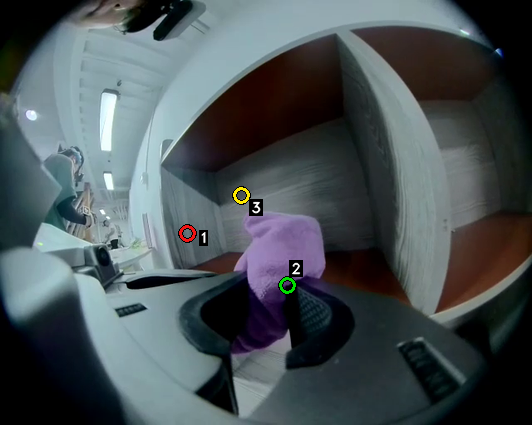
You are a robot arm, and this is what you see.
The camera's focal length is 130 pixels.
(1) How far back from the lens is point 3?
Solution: ~262mm
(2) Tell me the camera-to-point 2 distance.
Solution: ~77mm
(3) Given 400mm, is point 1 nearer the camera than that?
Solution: yes
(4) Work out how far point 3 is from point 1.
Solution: ~134mm
